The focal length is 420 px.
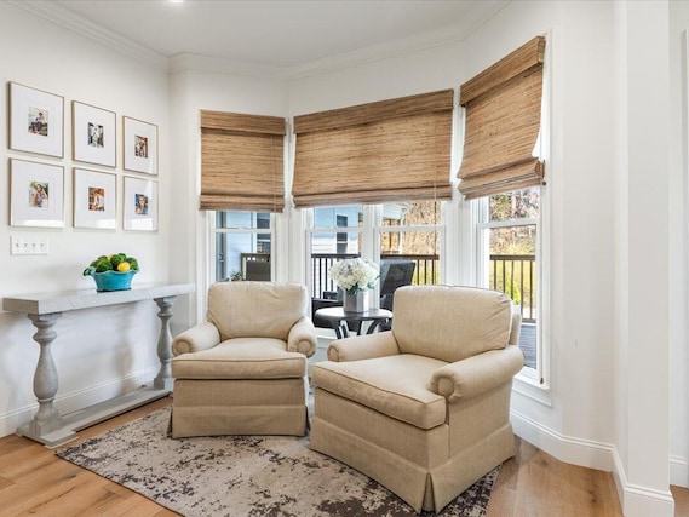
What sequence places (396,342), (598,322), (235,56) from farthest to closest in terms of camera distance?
(235,56) > (396,342) > (598,322)

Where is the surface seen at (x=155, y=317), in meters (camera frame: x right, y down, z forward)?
(-1.62, 0.51, 3.56)

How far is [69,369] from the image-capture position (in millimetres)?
2881

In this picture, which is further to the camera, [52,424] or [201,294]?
[201,294]

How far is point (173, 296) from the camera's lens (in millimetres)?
3258

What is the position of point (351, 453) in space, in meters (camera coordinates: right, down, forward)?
(0.04, 1.00, 2.17)

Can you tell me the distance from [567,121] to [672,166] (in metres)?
0.54

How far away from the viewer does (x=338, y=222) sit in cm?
373

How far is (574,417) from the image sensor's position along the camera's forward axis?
7.61 ft

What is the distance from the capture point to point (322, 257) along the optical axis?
3.83m

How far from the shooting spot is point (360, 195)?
136 inches

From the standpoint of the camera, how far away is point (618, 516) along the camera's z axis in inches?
73.6

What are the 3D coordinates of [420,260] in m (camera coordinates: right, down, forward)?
(0.61, 0.02, 3.42)

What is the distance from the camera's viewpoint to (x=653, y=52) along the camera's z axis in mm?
1849

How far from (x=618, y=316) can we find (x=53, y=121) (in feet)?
11.8

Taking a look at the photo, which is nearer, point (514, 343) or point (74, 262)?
point (514, 343)

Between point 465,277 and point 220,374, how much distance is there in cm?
182

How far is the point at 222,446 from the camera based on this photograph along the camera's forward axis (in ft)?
7.95

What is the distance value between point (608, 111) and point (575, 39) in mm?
440

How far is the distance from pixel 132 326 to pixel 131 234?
74 centimetres

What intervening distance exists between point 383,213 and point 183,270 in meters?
1.78

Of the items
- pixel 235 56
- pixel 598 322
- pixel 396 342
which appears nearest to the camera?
pixel 598 322
